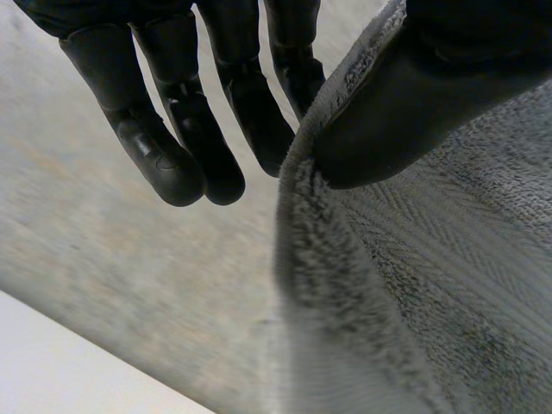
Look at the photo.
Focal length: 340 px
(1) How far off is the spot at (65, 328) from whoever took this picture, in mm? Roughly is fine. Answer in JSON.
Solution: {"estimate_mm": 586}
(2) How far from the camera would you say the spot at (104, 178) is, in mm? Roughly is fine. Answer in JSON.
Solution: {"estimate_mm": 613}
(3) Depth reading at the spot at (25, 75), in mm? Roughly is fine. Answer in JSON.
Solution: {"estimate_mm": 592}
